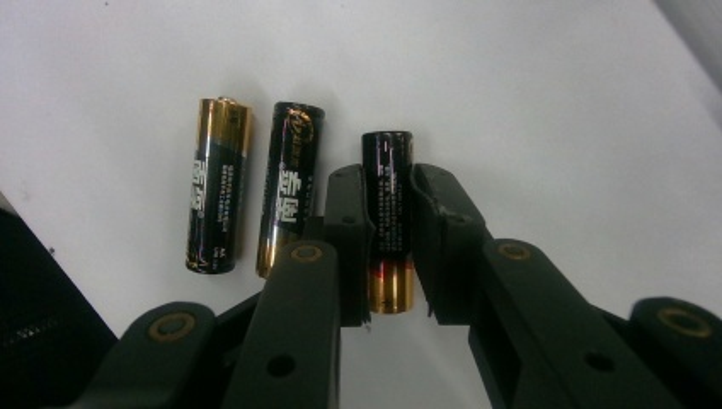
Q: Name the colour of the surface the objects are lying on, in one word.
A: White
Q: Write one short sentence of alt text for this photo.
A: A dark robotic gripper closes around one of three black-and-gold batteries on a white surface.
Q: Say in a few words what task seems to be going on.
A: Picking up a battery
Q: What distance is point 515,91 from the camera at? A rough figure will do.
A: 105mm
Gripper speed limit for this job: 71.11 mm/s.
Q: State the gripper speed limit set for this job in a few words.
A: 71.11 mm/s
